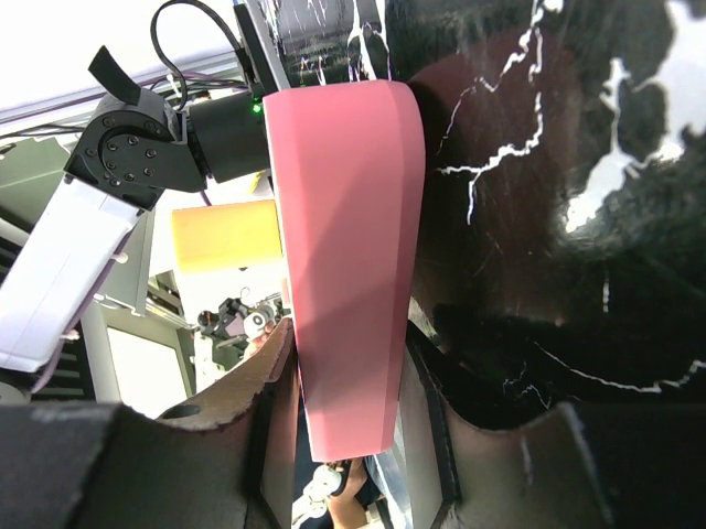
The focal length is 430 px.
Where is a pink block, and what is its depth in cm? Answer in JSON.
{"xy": [346, 142], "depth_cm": 8.0}
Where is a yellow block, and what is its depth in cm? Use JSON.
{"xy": [206, 230], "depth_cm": 34.4}
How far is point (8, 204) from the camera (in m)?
2.791
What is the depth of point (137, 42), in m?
0.593
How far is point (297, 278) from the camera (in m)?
0.097
